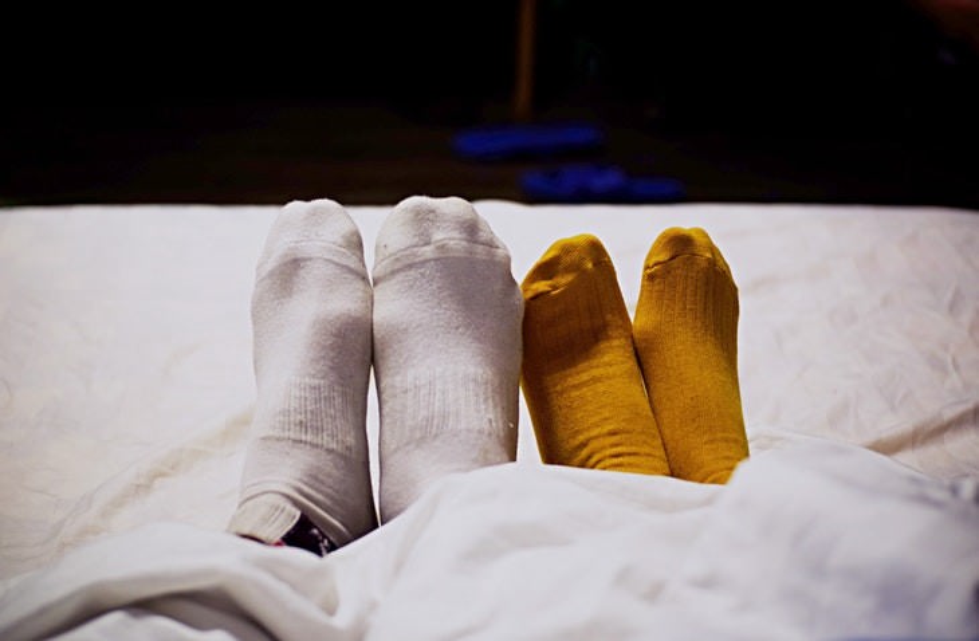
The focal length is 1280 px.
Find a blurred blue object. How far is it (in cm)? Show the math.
Pixel: (598, 185)
Edge pixels: (521, 181), (685, 189)
Apparent span = sqrt((685 - 521)^2 + (189 - 181)^2) = 164 px
Actual span: about 24.9 cm
Distance from the camera = focal length * actual span / apparent span = 1280 * 24.9 / 164 = 194.3 cm
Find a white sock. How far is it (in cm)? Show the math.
Pixel: (309, 380)
Edge pixels: (306, 516), (317, 200)
Apparent span = sqrt((317 - 306)^2 + (516 - 200)^2) = 316 px
Actual span: about 22.6 cm
Distance from the camera = focal length * actual span / apparent span = 1280 * 22.6 / 316 = 91.5 cm
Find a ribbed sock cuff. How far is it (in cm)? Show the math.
Pixel: (264, 518)
Edge pixels: (228, 525), (301, 512)
Apparent span = sqrt((301 - 228)^2 + (525 - 512)^2) = 74 px
Actual span: about 4.6 cm
Distance from the camera = focal length * actual span / apparent span = 1280 * 4.6 / 74 = 79.6 cm
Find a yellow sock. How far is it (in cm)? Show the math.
Pixel: (692, 354)
Edge pixels: (676, 228), (706, 480)
Apparent span = sqrt((706 - 676)^2 + (480 - 228)^2) = 254 px
Actual span: about 19.8 cm
Distance from the camera = focal length * actual span / apparent span = 1280 * 19.8 / 254 = 99.8 cm
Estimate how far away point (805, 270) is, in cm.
111.4
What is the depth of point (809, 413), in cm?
96.9
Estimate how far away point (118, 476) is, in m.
0.896
